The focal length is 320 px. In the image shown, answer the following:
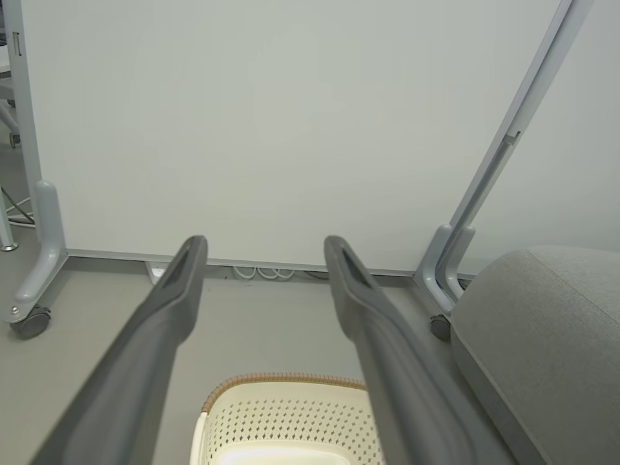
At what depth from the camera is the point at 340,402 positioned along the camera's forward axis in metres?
0.49

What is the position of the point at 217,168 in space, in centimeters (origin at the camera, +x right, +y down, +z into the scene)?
(-19.2, -13.4, 64.0)

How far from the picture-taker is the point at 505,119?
738 mm

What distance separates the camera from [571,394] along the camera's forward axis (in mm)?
472

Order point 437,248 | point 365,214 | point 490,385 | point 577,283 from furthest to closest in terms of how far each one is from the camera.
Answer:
point 437,248 → point 365,214 → point 490,385 → point 577,283

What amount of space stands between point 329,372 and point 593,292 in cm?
46.7

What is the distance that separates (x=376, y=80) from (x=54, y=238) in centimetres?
74.8

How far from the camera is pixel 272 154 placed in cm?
65.2

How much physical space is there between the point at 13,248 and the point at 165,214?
442mm

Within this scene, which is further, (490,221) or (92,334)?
(490,221)

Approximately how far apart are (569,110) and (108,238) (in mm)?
1104

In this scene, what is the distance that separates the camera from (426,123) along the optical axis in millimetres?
697

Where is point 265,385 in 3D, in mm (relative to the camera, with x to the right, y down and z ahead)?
(-64, 218, 451)

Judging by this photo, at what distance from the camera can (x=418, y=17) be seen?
1.895 feet

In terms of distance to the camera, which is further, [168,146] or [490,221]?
[490,221]

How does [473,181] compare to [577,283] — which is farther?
[473,181]

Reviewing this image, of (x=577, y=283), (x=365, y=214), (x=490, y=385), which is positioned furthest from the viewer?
(x=365, y=214)

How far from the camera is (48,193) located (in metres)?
0.57

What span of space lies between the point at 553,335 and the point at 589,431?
0.428 feet

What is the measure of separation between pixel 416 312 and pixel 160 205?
0.73 meters

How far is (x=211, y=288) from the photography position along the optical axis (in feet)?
2.57

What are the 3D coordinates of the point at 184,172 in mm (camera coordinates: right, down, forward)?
(-260, -124, 626)

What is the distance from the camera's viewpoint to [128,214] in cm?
64.6
